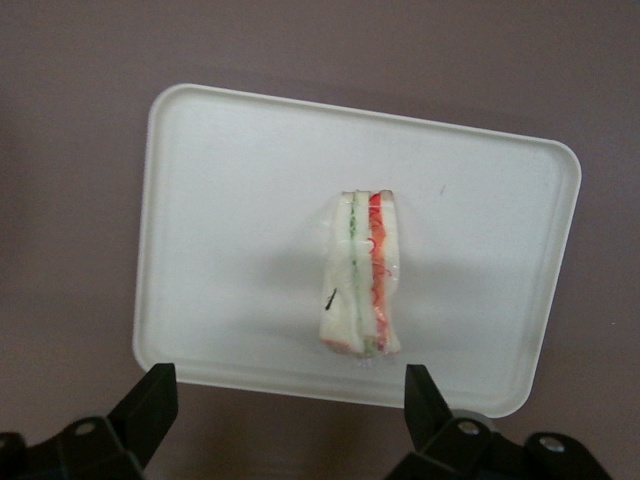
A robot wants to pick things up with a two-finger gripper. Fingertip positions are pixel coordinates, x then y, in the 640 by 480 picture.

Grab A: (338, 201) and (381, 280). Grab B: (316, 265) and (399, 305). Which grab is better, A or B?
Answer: B

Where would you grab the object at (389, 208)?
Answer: [[311, 279], [407, 273]]

